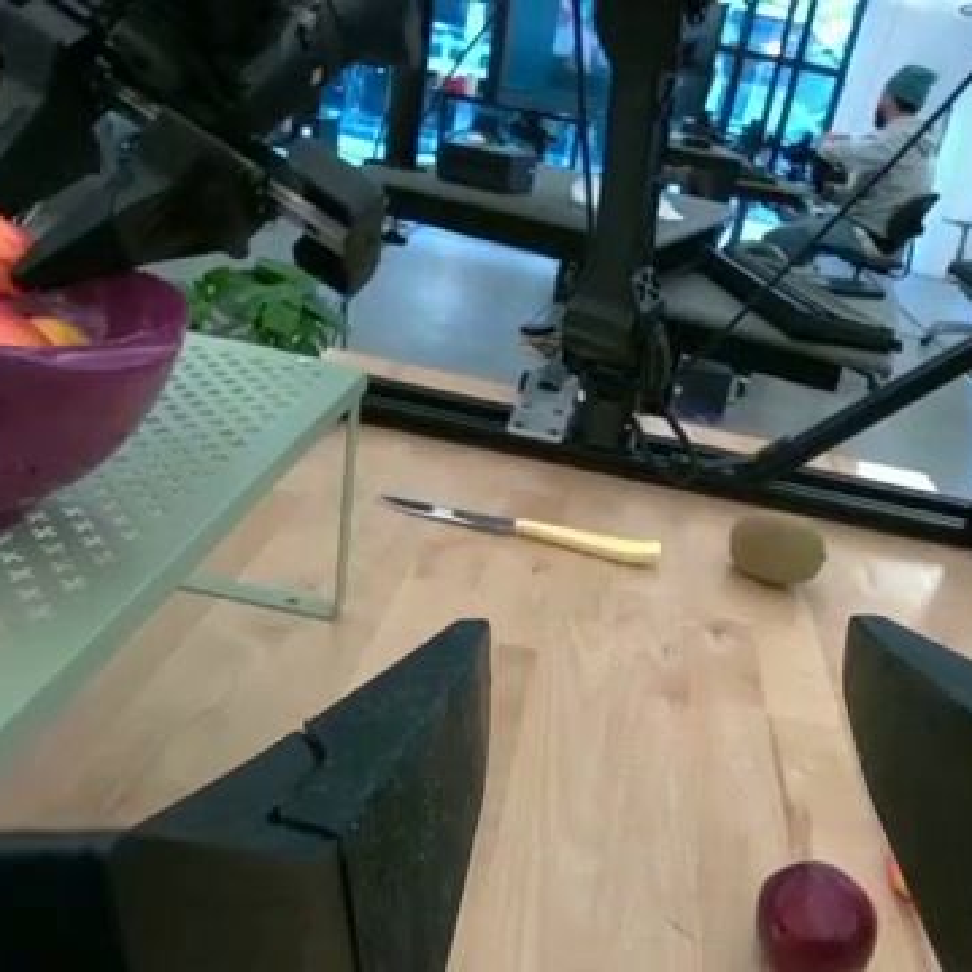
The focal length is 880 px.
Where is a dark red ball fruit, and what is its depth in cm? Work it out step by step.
Location: (819, 927)
Endpoints: (757, 916), (876, 916)
Apparent size = 876 - 757 = 119 px
True size ~ 4.7 cm
Distance from the camera = focal length * true size / apparent size = 880 * 4.7 / 119 = 34.8 cm
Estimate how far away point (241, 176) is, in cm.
29.8
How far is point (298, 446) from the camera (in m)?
0.37
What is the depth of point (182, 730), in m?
0.42
